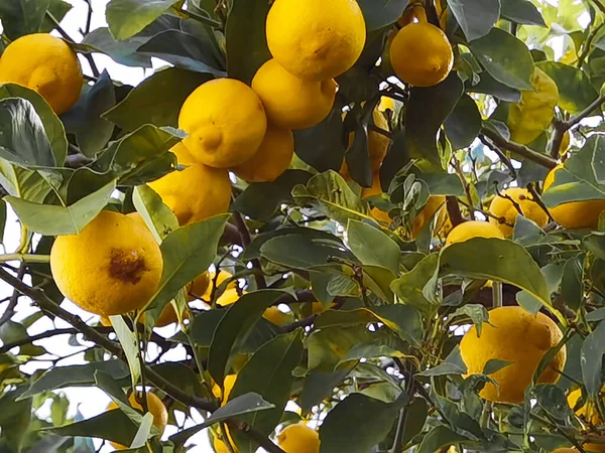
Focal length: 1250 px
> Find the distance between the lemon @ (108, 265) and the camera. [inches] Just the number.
32.4
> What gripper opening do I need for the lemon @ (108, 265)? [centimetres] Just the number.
7.3
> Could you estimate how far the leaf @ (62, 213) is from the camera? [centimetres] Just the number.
76.3
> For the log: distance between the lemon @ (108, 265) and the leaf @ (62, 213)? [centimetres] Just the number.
7.0
